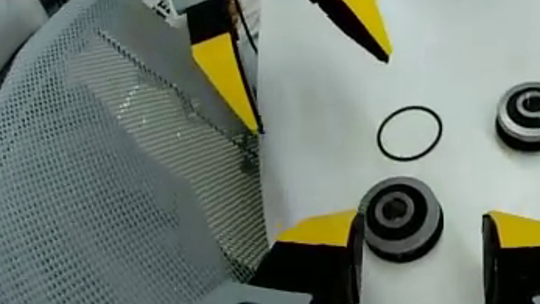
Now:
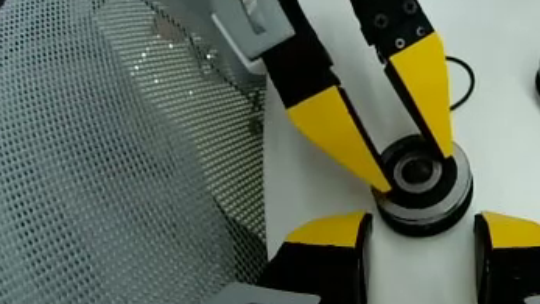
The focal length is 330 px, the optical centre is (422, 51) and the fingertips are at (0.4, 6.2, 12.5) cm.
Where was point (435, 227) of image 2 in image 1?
[411, 255]
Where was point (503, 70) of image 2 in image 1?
[467, 115]
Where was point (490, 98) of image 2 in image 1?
[456, 141]
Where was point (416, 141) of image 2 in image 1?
[392, 184]
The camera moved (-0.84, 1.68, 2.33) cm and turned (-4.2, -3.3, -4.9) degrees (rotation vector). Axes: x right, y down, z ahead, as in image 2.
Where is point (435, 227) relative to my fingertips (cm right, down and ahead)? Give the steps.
Same point in image 1: (411, 255)
Lens distortion: too large to triangulate
Depth by eye ≈ 11.7 cm
Right of the camera ≈ 0.5 cm
Down from the camera ≈ 6.9 cm
Offset = (right, down, depth) - fingertips = (0.5, 6.9, 11.7) - (0.4, 6.2, 12.5) = (0.1, 0.7, -0.8) cm
If I closed now, would that point be between the fingertips? yes
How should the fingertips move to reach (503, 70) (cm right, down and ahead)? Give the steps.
Same point in image 1: (467, 115)
Lens distortion: small
Corrected for the turn = (467, 115) rotated by (4.2, 3.3, 4.9) degrees = (481, 95)
Parallax in y = 95 - 70 = 25 px
Pixels from centre = 95 - 51 = 44 px
Depth = (focal length * move down - pixels from centre * move ahead) / parallax = (330 * 1.68 - 44 * 2.33) / 25 = (554.4 - 102.52) / 25 = 451.88 / 25 = 18.1 cm
Right of the camera = (x - centre x) * depth / focal length = (503 - 422) * 18.1 / 330 = 4.4 cm
Down from the camera = (y - centre y) * depth / focal length = (70 - 51) * 18.1 / 330 = 1.0 cm
Offset = (right, down, depth) - fingertips = (4.4, 1.0, 18.1) - (0.4, 6.2, 12.5) = (4.0, -5.2, 5.6) cm
If I closed now, would that point be between the fingertips? no
